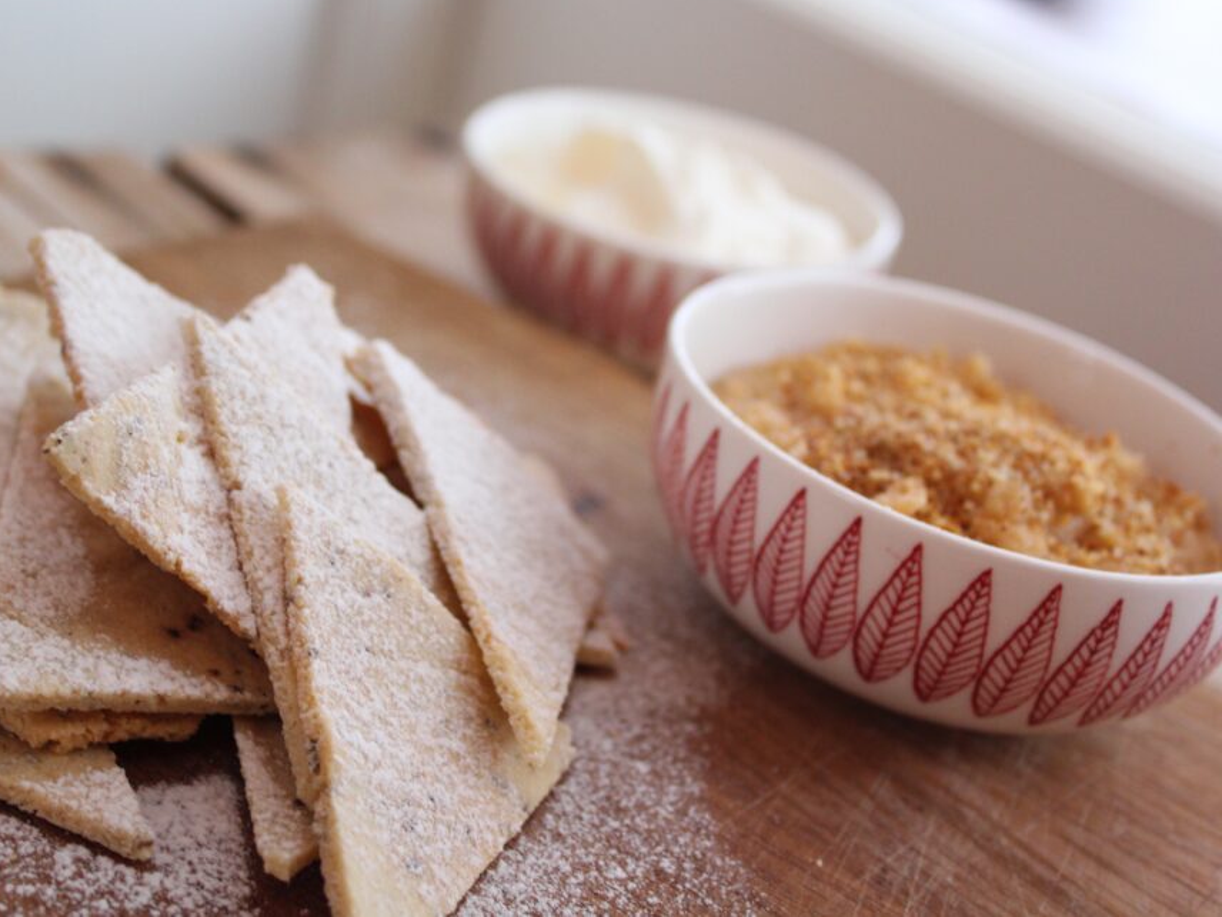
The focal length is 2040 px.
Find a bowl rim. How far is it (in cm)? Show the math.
Location: (715, 116)
Edges: (461, 129), (904, 226)
Size in the image = √((904 − 461)² + (226 − 129)²) = 453 px
Actual size ≈ 12.4 cm
Depth = focal length × actual size / size in the image = 2040 × 12.4 / 453 = 55.8 cm
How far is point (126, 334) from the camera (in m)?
0.400
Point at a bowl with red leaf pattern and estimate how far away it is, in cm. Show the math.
Location: (624, 263)
Edges: (471, 214), (897, 210)
Size in the image = √((897 − 471)² + (214 − 210)²) = 426 px
Actual size ≈ 11.1 cm
Depth = focal length × actual size / size in the image = 2040 × 11.1 / 426 = 53.2 cm
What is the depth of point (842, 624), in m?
0.401
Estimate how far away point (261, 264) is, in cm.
51.7
